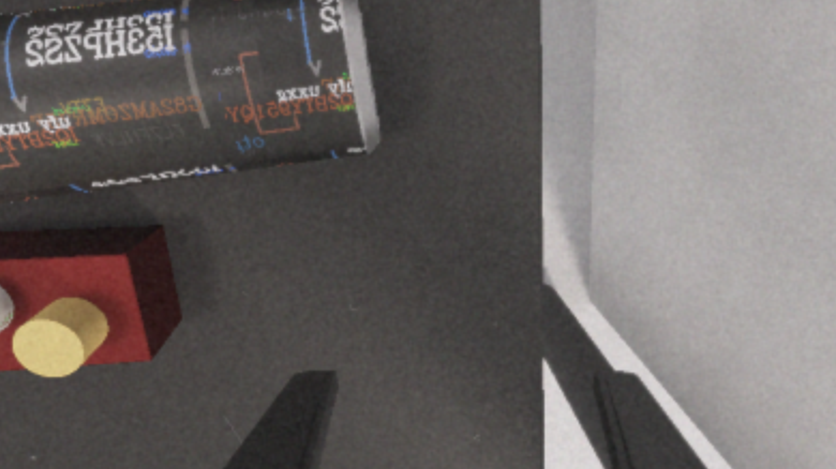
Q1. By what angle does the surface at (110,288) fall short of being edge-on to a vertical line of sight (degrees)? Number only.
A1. 90

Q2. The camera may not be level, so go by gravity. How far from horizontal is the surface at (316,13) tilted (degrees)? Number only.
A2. 38

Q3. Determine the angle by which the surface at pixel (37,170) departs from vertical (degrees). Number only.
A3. 53

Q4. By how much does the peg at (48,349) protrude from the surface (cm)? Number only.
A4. 1.8

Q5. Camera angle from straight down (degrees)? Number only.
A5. 17

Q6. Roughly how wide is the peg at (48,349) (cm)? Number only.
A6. 2.0

